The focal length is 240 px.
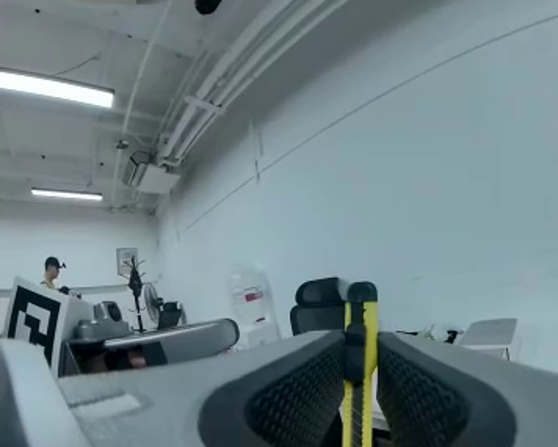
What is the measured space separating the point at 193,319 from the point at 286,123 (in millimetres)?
3192

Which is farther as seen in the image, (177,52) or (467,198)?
(177,52)

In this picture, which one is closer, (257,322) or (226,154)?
(257,322)

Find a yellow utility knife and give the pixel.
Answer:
(356, 392)

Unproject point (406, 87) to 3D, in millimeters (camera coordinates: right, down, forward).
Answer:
(657, -777, 1066)

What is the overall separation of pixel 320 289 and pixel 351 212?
522 millimetres

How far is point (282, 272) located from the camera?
1.891 meters

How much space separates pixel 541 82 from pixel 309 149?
145.6 cm

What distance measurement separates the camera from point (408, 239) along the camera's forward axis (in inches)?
42.27

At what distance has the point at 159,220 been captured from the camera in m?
5.283

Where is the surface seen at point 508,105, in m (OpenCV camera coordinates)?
(0.975, -0.553, 0.652)

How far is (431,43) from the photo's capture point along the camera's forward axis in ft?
3.057

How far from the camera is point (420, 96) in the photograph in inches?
39.55

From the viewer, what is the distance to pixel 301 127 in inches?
68.46

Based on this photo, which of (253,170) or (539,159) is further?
(253,170)

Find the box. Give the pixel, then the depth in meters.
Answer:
(489,333), 0.575 meters

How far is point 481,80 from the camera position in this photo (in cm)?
73.9

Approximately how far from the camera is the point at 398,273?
1.113 m

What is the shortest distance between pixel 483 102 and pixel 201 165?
3.221 meters
